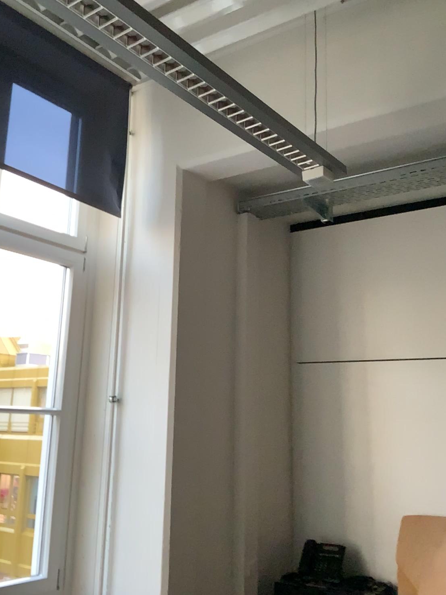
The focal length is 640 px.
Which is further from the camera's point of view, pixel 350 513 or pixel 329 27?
pixel 350 513

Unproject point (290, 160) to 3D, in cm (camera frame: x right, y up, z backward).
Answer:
(23, 47, -219)

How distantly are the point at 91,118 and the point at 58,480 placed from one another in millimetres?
1878

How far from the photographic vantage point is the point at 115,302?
3.22 m

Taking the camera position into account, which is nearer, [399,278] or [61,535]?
[61,535]

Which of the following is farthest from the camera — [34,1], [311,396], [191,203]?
[311,396]

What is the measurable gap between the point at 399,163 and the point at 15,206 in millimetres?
1835

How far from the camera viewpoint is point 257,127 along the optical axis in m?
2.05

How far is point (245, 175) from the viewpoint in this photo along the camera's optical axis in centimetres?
333

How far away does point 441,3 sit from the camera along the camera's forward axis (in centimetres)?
250

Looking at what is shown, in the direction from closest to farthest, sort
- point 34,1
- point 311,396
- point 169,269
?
point 34,1
point 169,269
point 311,396

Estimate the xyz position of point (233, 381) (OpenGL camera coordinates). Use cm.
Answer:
(5, -43, -339)

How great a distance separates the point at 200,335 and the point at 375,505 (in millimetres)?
1273

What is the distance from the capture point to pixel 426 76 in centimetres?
249

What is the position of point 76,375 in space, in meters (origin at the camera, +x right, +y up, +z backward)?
(-0.73, -0.39, -3.23)

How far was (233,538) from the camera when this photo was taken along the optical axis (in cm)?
325

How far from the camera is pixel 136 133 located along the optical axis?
11.1 ft

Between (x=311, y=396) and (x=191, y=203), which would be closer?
(x=191, y=203)

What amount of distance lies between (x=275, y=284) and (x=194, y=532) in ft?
4.65

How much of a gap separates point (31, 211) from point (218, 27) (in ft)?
4.16

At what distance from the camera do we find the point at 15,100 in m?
3.21

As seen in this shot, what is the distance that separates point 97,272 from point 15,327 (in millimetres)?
672

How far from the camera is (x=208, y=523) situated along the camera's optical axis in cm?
316
